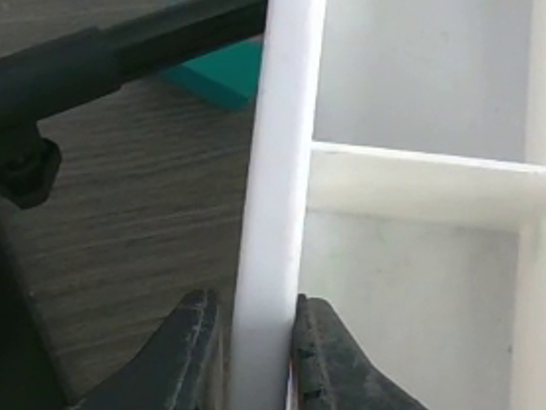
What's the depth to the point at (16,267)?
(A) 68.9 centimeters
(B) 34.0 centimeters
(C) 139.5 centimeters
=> (B)
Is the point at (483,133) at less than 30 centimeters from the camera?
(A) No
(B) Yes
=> (B)
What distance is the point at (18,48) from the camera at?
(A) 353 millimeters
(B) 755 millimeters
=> (A)
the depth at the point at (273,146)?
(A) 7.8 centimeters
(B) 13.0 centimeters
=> (B)
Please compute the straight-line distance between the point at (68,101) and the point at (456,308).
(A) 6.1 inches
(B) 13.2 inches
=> (A)
